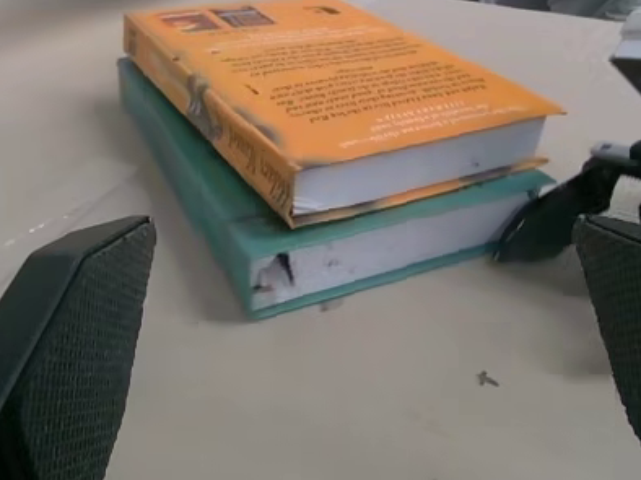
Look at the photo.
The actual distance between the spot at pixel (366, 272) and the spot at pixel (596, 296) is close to 7.2 inches.
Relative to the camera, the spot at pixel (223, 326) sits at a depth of 9.9 inches.
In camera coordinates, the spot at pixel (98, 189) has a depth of 13.0 inches.
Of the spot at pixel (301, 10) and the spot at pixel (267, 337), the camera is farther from the spot at pixel (301, 10).
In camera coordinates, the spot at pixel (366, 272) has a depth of 11.0 inches.
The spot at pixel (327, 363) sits 9.4 inches from the camera.
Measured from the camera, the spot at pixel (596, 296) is 3.9 inches away.
